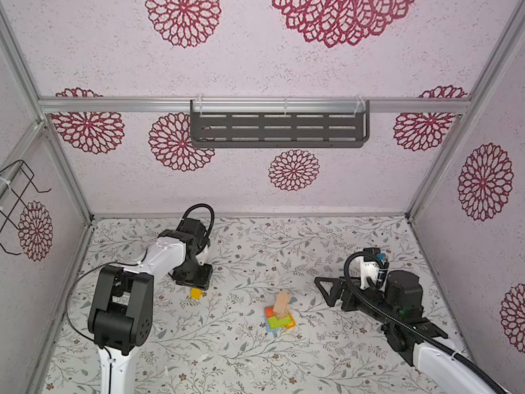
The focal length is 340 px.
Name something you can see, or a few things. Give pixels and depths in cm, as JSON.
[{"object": "natural wood long block", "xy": [281, 307], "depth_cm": 89.0}, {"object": "green wood block", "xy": [274, 323], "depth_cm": 94.7}]
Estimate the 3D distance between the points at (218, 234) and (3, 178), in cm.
62.8
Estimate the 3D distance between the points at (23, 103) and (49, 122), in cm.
7.9
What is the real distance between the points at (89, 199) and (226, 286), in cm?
59.8
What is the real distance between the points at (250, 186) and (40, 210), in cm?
66.2
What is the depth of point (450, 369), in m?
0.53
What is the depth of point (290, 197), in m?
1.25
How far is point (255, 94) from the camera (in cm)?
94.4
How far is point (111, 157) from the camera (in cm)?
109.4
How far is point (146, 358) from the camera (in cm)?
90.5
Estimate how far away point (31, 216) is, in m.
0.95
